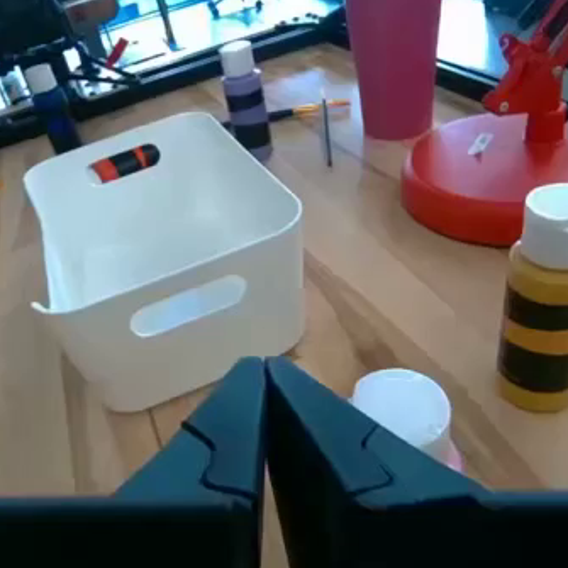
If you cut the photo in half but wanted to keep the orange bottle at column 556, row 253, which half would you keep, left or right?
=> Right
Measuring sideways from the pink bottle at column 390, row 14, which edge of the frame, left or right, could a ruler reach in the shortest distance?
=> Right
